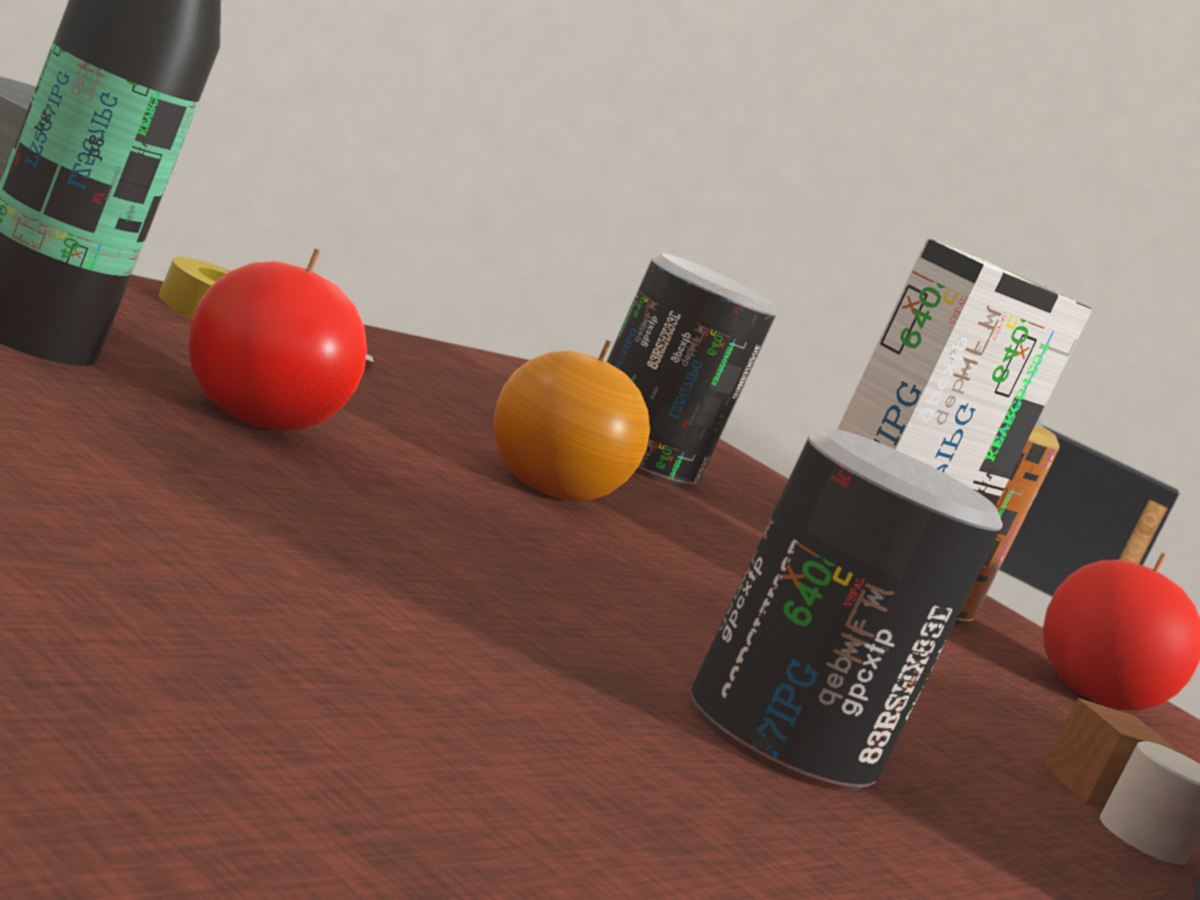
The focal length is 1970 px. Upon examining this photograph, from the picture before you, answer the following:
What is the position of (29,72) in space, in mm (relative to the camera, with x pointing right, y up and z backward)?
(-936, 619, -3228)

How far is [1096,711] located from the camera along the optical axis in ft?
2.694

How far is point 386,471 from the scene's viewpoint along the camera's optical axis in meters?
0.838

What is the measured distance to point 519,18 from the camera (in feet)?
11.508

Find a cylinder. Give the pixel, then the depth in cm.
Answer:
(1156, 804), 76.9 cm

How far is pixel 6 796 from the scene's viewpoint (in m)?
0.434

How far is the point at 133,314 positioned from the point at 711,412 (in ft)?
1.026

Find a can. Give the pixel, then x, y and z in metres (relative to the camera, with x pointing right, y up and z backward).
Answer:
(843, 610), at (0.082, -0.054, -0.662)

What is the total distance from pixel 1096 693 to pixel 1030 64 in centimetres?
315.2

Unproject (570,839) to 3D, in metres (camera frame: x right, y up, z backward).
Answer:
(-0.008, -0.108, -0.545)

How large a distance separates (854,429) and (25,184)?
388 millimetres

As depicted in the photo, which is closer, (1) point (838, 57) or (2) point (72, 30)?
(2) point (72, 30)

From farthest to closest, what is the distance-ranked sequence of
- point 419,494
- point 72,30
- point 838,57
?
point 838,57, point 419,494, point 72,30

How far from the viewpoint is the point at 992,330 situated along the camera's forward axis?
2.984 ft

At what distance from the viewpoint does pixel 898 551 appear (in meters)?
0.657

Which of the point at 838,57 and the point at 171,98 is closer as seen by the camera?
the point at 171,98

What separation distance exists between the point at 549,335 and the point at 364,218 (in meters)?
0.440

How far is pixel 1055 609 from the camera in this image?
0.989 meters

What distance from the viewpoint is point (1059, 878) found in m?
0.698
